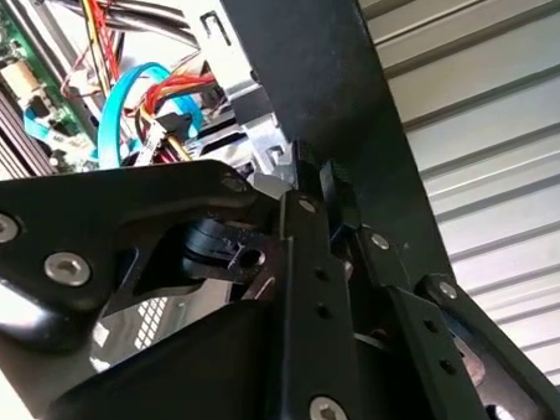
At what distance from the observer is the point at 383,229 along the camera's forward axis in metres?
0.17

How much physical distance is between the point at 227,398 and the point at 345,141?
106 millimetres

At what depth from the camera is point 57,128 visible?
0.33 m

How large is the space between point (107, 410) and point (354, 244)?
7.5 centimetres

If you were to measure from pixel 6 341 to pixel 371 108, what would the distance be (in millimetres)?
118

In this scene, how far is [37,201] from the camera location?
0.274ft

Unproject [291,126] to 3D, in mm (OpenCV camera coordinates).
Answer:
(4, -26, 157)

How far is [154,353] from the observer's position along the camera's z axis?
0.07 metres

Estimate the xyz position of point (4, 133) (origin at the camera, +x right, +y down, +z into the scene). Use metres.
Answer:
(-0.186, -0.052, 0.328)

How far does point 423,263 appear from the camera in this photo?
18.0 cm

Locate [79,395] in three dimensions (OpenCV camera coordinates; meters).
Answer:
(-0.025, 0.023, 0.060)

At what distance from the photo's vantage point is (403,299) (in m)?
0.10

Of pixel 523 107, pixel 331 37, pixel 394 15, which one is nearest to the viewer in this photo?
pixel 331 37

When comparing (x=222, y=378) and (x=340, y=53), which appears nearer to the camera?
(x=222, y=378)

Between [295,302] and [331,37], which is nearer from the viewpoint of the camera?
[295,302]

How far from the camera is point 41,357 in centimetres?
7.3

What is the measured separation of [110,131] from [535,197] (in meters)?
0.32

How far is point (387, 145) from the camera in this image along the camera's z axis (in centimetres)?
15.9

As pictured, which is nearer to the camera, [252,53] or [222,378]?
[222,378]

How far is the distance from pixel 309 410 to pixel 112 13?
0.24m

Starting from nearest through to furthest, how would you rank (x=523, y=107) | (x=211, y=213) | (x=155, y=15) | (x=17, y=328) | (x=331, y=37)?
(x=17, y=328), (x=211, y=213), (x=331, y=37), (x=155, y=15), (x=523, y=107)

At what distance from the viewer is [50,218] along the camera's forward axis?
0.08 metres

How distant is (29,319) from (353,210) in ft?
0.28
